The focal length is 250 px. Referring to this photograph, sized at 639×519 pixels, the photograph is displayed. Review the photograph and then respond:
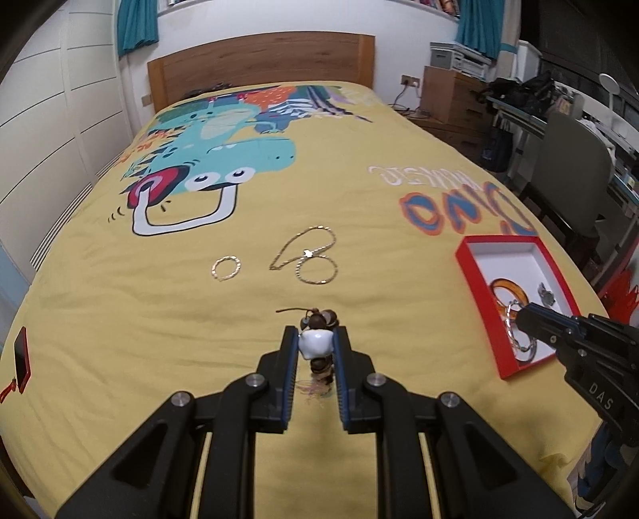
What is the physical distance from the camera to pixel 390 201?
422 millimetres

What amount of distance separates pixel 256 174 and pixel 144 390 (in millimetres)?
448

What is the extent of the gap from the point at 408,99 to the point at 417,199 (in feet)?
5.718

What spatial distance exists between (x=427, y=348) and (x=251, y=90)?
146.3cm

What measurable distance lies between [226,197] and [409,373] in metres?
0.416

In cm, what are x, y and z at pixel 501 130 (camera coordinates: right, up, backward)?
(128.9, 96.1, -112.8)

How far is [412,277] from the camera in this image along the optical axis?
0.307m

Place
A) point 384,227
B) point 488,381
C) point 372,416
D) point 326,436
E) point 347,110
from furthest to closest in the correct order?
point 347,110
point 384,227
point 488,381
point 326,436
point 372,416

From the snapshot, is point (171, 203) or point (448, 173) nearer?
point (171, 203)

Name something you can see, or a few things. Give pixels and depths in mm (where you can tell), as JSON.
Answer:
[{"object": "gold chain", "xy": [312, 256]}, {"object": "yellow bedspread", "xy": [120, 311], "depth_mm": 270}, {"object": "small gold ring", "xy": [227, 268]}, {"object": "white bead", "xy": [316, 344], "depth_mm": 107}]

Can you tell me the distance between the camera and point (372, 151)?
600 mm

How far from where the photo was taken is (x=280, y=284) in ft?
0.991

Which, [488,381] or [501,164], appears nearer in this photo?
[488,381]

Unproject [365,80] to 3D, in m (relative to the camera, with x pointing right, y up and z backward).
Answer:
(0.350, 1.342, -1.344)

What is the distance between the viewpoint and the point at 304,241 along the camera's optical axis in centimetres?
35.0

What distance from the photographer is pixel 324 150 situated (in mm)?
591

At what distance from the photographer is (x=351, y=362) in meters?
0.087

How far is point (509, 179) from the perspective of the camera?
1.423 metres
